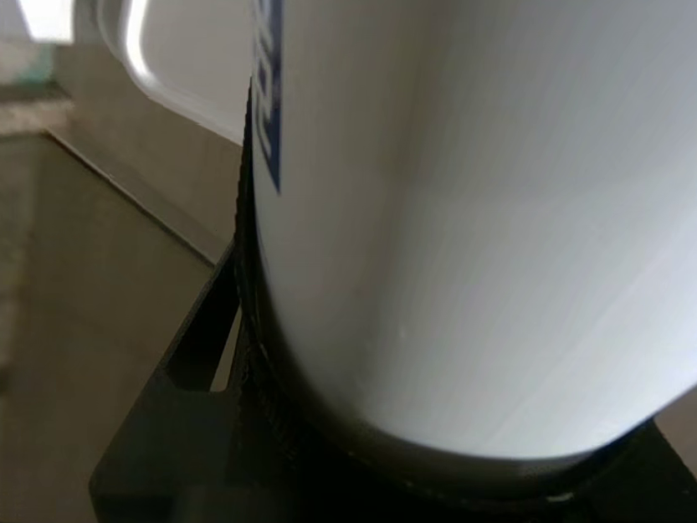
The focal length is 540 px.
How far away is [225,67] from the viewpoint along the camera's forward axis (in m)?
0.227

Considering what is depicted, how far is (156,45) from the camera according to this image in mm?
234

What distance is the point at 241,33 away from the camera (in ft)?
0.722

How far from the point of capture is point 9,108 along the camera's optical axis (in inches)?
24.93

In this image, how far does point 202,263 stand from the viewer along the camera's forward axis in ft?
2.153

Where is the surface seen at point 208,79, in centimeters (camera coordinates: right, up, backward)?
(-6.0, 7.8, -23.2)

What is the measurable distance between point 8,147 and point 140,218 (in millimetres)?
184

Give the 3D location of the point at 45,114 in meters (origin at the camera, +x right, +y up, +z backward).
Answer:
(-0.382, 0.186, -0.674)

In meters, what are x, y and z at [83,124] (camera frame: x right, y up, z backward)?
(-0.344, 0.178, -0.696)

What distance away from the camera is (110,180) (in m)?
0.680

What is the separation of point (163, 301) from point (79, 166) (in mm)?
203

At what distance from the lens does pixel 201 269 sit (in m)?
0.656

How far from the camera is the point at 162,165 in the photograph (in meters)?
0.668

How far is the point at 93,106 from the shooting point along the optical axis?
26.80 inches
